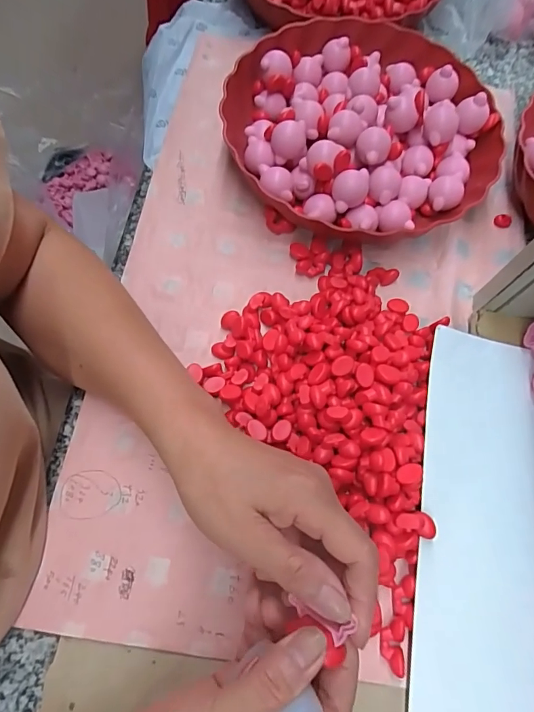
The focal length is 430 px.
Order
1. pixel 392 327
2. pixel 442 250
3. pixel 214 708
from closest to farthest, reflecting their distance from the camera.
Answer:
pixel 214 708 → pixel 392 327 → pixel 442 250

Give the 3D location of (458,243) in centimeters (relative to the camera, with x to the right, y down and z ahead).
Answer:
(17.2, -10.1, 38.5)

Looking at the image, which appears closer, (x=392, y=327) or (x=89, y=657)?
(x=89, y=657)

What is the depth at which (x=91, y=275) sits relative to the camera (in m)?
0.30

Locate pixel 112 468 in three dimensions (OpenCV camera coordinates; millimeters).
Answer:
(-110, 80, 304)

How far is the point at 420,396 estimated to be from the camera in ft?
1.02

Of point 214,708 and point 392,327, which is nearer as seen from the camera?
point 214,708

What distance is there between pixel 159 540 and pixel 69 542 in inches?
2.37

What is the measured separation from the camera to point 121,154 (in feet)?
3.54

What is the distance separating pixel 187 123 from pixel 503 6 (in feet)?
1.10

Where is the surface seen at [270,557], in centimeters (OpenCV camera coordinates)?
(0.1, 9.7, 20.7)

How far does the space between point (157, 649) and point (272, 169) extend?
1.179 feet

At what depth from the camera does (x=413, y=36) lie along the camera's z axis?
1.321 feet

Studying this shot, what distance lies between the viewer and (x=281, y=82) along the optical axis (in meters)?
0.38

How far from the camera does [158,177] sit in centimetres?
39.6

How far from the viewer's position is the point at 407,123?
0.38 m

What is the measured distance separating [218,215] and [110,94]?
86.2 cm

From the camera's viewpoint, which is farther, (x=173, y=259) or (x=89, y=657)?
(x=173, y=259)

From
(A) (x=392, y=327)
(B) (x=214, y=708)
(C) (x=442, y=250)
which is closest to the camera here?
(B) (x=214, y=708)

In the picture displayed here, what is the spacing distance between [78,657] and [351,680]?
0.555 ft

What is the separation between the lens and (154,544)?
28.8cm

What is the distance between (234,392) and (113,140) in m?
1.05

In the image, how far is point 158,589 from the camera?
0.28m
